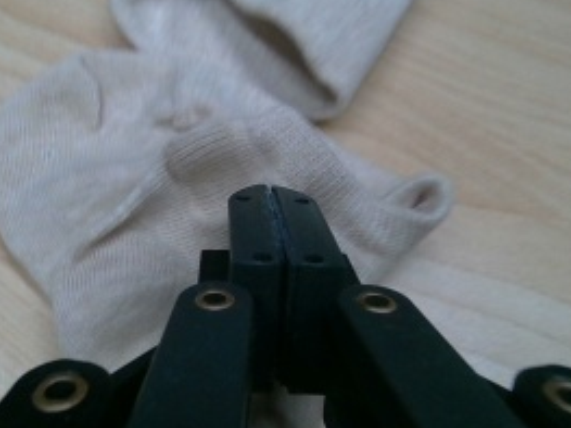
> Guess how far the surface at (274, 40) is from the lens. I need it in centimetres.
14.2 cm.
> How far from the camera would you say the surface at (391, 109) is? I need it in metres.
0.149 m.
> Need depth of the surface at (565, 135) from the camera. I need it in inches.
6.1 in.
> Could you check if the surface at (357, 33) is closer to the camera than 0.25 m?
Yep.
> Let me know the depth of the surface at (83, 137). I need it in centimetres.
12.3 cm.
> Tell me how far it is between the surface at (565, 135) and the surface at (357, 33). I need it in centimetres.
7.3 cm.
